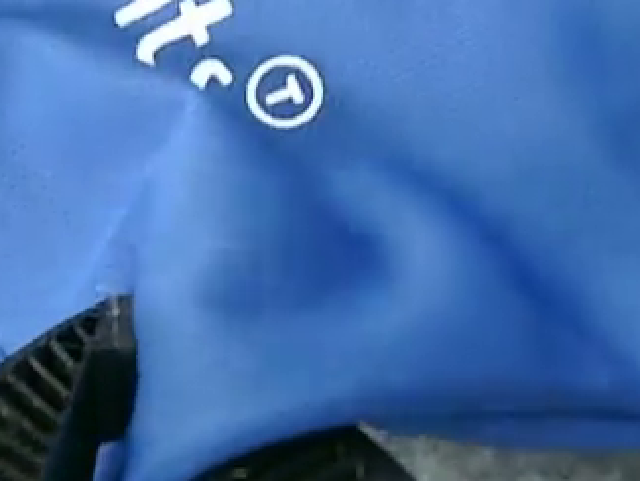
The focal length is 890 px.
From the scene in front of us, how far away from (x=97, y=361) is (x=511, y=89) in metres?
0.066

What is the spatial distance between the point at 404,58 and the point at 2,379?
0.224 ft

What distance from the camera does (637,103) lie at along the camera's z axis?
4.98 inches

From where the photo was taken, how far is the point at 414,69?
0.126 meters

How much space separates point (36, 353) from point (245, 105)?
0.045m

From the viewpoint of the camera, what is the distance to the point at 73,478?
0.101 metres

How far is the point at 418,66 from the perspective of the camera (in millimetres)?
126

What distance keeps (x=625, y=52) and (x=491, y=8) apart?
0.059ft

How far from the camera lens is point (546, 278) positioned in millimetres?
125

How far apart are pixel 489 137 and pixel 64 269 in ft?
0.200

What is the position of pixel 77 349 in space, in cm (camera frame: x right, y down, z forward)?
(-3.1, 1.4, 11.3)

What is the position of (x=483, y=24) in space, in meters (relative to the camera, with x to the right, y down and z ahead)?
(0.022, -0.030, 0.126)

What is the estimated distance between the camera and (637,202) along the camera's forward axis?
0.413ft

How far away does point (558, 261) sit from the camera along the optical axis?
0.410 ft

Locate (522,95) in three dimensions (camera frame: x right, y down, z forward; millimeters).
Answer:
(27, -20, 126)

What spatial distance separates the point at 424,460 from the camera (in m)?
0.146

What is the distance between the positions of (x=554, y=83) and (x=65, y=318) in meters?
0.073

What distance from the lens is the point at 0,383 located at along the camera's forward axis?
0.339 feet
